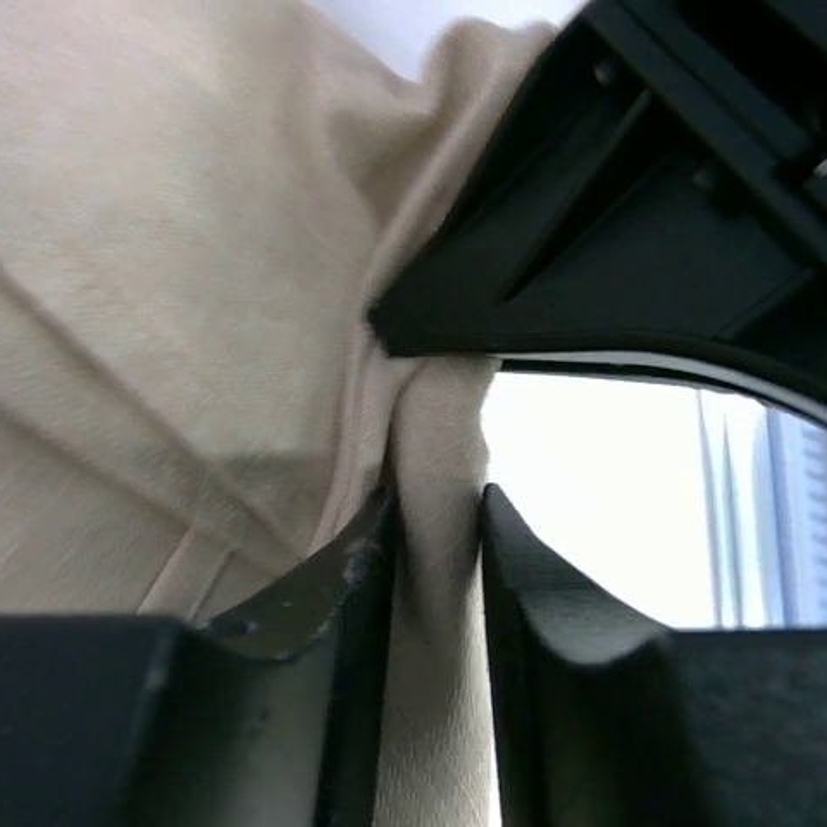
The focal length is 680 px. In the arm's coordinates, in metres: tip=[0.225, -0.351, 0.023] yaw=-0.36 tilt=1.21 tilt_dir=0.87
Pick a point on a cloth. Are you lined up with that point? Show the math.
Cloth: pixel (152, 202)
Spot straight below the gripper: (432, 500)
Offset right in the picture ≈ -0.060 m
Offset up in the picture ≈ 0.059 m
Picture right, in the arm's axes = (cos(yaw), sin(yaw)) = (cos(-0.36), sin(-0.36)) = (0.936, -0.352)
Picture up, in the arm's axes = (-sin(yaw), cos(yaw)) = (0.352, 0.936)
Move = offset right × picture right + offset up × picture up = -0.060 × (0.936, -0.352) + 0.059 × (0.352, 0.936) = (-0.035, 0.076) m
Goal = tip + move = (0.225, -0.351) + (-0.035, 0.076) = (0.190, -0.275) m
Distance to move = √((-0.035)² + 0.076²) = 0.084 m
Lined up (within 0.02 m)? 0.084 ≥ 0.02, so no
